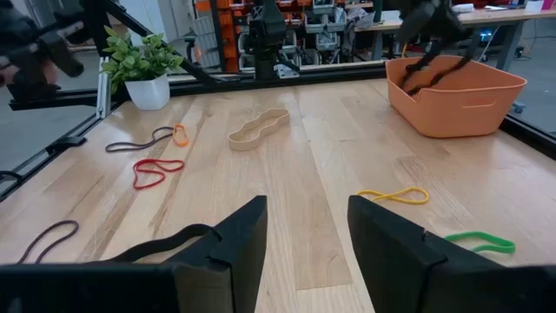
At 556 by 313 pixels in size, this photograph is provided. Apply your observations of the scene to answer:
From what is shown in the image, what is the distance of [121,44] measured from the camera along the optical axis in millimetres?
524

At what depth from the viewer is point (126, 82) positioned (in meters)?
0.572

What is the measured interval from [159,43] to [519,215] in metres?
0.632

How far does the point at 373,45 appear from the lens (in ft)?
7.815

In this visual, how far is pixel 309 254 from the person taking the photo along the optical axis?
0.257 meters

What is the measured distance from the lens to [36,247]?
0.287 m

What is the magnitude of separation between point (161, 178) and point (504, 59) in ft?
10.126

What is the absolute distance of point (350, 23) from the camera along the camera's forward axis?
80.08 inches

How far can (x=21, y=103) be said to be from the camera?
676mm

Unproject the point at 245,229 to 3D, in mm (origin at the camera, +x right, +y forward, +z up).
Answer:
(-9, 75, -19)

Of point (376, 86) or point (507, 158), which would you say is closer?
point (507, 158)

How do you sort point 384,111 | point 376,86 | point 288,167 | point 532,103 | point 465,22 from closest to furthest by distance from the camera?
point 288,167, point 384,111, point 376,86, point 465,22, point 532,103

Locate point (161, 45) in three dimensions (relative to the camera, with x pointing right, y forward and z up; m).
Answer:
(-0.242, 0.576, 0.231)

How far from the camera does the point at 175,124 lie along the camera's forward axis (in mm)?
539

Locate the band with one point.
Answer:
(382,195)

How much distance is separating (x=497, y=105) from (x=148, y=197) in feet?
1.573

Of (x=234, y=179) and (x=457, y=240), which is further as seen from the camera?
(x=234, y=179)

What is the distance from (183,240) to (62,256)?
119mm
